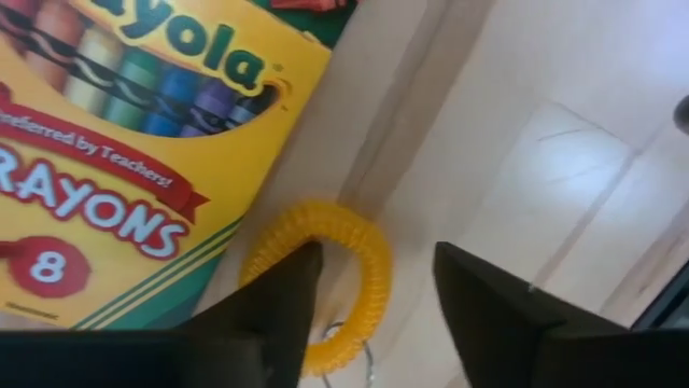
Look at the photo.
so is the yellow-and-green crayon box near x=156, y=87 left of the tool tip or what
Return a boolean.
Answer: True
